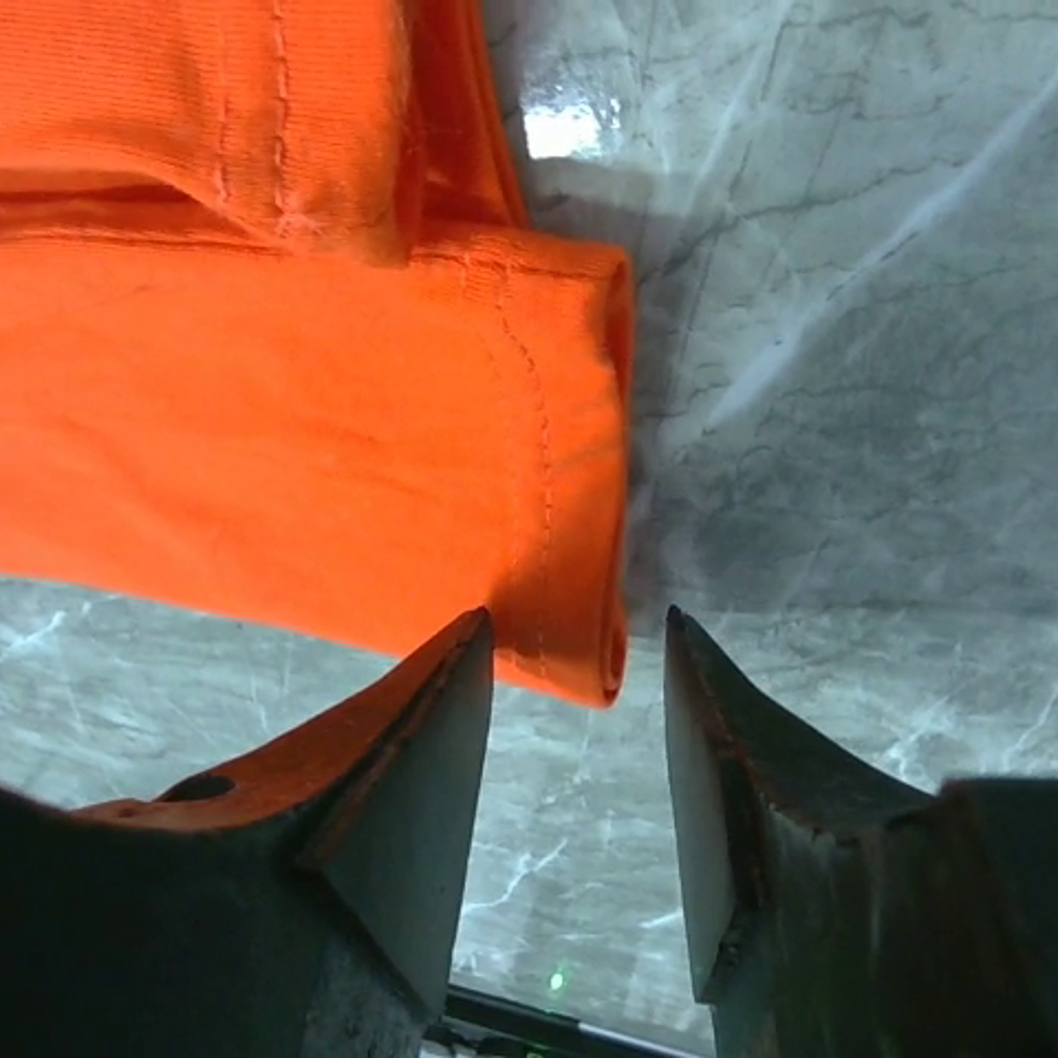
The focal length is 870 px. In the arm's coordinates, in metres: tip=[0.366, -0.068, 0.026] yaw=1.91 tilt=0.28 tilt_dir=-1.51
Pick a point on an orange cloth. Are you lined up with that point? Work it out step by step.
Orange cloth: pixel (239, 351)
Where the gripper would land: (574, 632)
Error right in the image ≈ -0.055 m
Error up in the image ≈ 0.043 m
Image right, in the arm's axes = (cos(yaw), sin(yaw)) = (cos(1.91), sin(1.91)) = (-0.333, 0.943)
Image up, in the arm's axes = (-sin(yaw), cos(yaw)) = (-0.943, -0.333)
Move = error right * image right + error up * image up = -0.055 * (-0.333, 0.943) + 0.043 * (-0.943, -0.333) = (-0.022, -0.066) m
Target = tip + move = (0.366, -0.068) + (-0.022, -0.066) = (0.344, -0.134) m
Length of the move = sqrt((-0.022)^2 + (-0.066)^2) = 0.070 m
Lined up (within 0.02 m)? 0.070 >= 0.02, so no
